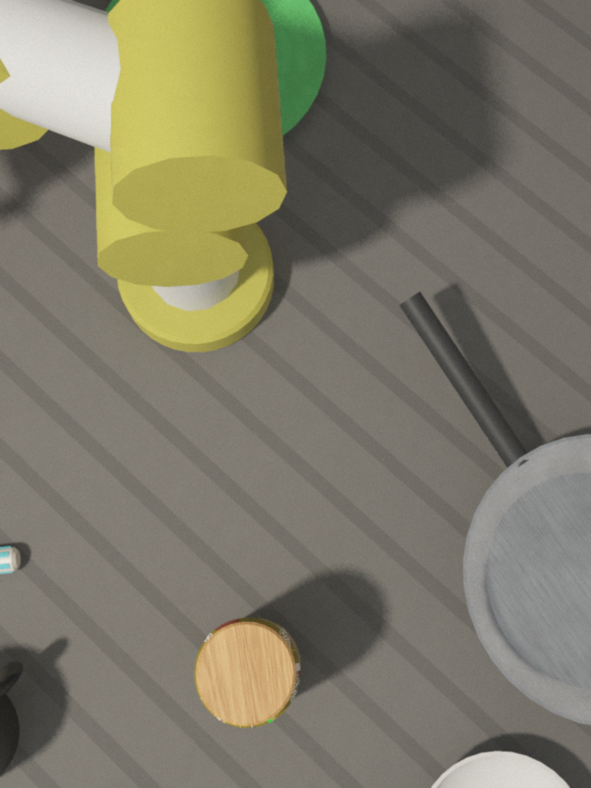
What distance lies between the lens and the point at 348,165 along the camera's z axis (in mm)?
924

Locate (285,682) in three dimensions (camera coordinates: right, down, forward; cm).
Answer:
(-0.7, 20.8, 68.1)

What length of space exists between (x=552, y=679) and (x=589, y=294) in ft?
1.154

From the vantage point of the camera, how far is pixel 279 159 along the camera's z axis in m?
0.582

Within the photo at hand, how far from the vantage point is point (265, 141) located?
0.567m

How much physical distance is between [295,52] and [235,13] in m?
0.386

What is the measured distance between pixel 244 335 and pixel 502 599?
330 millimetres

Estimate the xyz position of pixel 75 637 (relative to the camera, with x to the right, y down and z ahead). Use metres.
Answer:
(-0.190, 0.211, 0.821)

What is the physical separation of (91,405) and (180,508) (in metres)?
0.127

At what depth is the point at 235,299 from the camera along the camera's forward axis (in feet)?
2.805

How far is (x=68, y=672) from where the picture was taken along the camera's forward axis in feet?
2.670

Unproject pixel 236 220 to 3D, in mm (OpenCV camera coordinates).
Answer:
(-39, -115, 629)

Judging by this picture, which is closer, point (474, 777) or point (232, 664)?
point (232, 664)

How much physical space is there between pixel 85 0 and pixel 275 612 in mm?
642

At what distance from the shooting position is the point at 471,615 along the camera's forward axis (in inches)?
30.65

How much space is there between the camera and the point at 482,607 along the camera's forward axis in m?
0.802

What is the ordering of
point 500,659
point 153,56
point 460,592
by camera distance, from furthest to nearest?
point 460,592 → point 500,659 → point 153,56

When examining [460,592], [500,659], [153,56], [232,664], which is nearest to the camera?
[153,56]

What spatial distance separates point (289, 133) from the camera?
3.058 feet

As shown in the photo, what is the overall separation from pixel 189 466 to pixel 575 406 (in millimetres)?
356

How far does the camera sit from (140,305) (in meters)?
0.855

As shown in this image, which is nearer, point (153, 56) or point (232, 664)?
point (153, 56)
